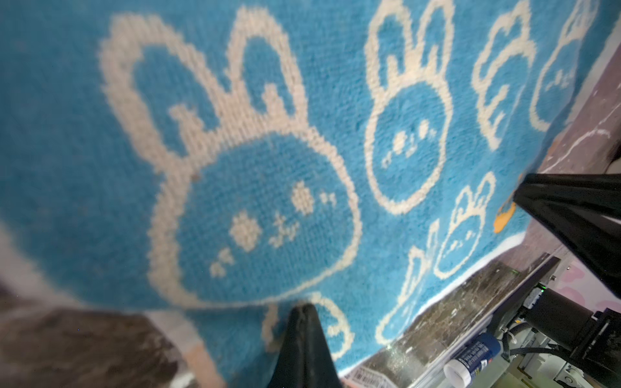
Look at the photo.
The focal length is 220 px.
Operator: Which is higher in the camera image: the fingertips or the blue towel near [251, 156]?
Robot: The blue towel near [251, 156]
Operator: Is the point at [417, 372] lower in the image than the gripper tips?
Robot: Yes
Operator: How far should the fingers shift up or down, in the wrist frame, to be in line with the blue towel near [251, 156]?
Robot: Up 70 millimetres
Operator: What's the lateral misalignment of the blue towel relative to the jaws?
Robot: Left 13 millimetres
